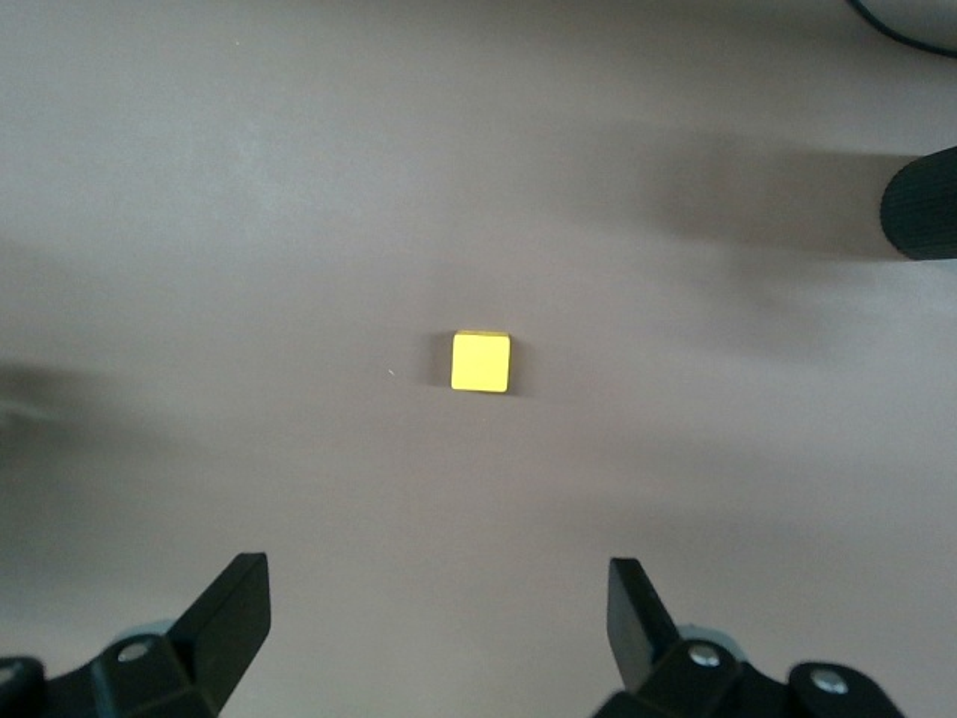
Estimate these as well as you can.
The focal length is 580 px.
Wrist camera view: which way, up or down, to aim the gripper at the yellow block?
Nudge it up.

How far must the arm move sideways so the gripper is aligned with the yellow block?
Looks like 0.013 metres to the right.

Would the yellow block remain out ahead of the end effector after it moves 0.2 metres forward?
Yes.

